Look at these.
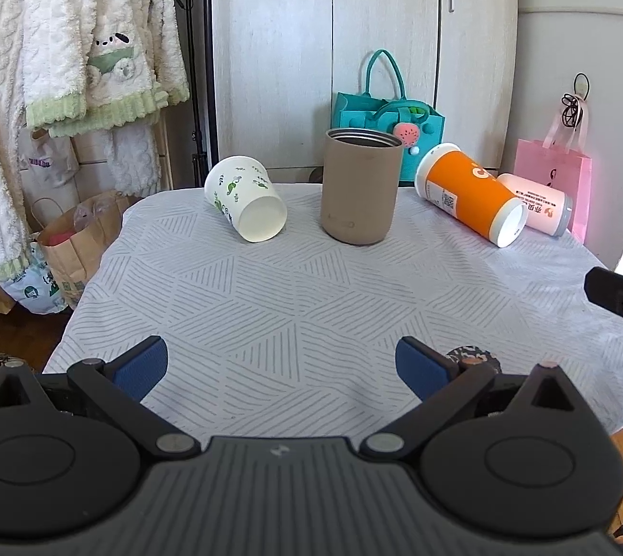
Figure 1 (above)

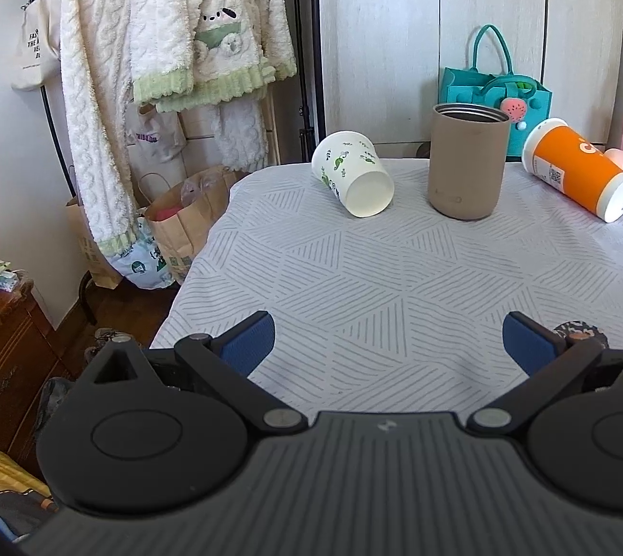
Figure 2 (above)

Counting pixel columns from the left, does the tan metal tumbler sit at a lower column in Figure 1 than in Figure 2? yes
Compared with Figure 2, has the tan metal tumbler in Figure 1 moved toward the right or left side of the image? left
